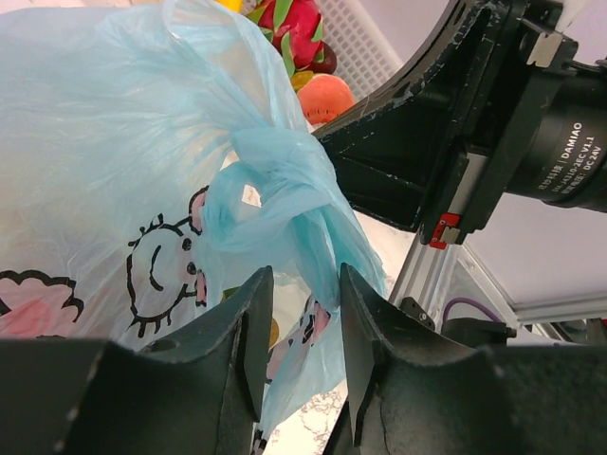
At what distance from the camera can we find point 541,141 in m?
0.14

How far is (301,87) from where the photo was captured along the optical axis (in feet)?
1.40

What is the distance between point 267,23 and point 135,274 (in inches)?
13.24

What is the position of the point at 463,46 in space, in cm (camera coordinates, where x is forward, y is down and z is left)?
(13.6, -6.7, -5.7)

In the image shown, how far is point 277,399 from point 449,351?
10.6 cm

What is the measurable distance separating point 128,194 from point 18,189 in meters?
0.04

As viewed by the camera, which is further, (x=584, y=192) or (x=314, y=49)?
(x=314, y=49)

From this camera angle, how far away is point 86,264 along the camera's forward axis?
167 mm

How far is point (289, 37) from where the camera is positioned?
41.3 cm

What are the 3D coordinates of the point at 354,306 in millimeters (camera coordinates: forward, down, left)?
(107, 22, -13)

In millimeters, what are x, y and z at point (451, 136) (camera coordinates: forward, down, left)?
(150, -37, -58)

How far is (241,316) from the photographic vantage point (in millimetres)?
95

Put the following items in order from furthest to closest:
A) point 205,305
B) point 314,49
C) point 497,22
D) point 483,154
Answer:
point 314,49 > point 205,305 > point 483,154 > point 497,22

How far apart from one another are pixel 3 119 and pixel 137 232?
0.230ft

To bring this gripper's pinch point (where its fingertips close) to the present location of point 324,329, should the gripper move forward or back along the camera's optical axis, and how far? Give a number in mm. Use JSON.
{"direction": "forward", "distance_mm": 23}

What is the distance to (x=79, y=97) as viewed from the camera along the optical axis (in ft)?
0.45

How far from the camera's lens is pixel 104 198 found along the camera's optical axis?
16.6 cm

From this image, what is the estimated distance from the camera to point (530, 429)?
2.9 centimetres

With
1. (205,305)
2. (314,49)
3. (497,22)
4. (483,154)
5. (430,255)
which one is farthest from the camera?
(430,255)

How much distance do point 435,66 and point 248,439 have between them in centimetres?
13.7

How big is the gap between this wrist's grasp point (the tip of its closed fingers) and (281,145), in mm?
57

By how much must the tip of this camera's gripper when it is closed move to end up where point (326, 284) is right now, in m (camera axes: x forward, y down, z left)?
(0.006, 0.005, -0.009)

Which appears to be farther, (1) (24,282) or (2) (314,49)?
(2) (314,49)

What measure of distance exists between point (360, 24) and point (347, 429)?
51.1 centimetres

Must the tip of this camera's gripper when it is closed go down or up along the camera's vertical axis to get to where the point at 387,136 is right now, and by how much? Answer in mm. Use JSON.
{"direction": "up", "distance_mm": 61}

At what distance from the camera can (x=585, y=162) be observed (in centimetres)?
14.3

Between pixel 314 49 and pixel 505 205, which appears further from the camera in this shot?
pixel 505 205
